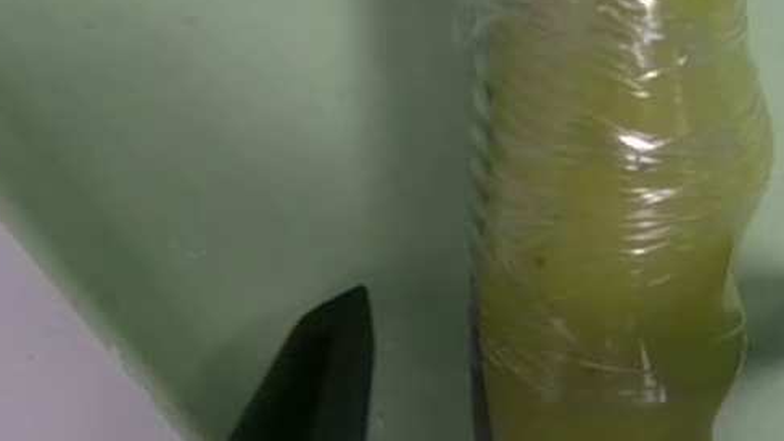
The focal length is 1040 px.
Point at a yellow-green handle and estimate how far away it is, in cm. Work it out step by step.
Pixel: (614, 346)
Endpoints: (476, 270), (732, 278)
Apparent size = sqrt((732 - 476)^2 + (278 - 270)^2) = 256 px
True size: about 2.5 cm
Distance = focal length * true size / apparent size = 1040 * 2.5 / 256 = 10.2 cm
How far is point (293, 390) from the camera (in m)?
0.113
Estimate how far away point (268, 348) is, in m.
0.132
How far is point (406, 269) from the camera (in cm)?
12.8
